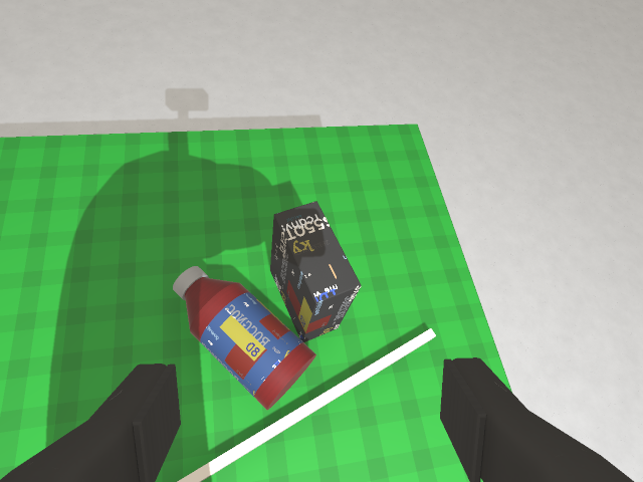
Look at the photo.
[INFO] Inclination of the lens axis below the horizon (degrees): 60
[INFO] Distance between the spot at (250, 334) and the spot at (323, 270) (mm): 81
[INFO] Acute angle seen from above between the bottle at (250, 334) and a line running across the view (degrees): 42
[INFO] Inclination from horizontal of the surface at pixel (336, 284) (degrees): 0
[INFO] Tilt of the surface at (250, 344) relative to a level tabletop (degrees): 14
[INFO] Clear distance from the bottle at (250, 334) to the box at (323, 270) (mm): 7
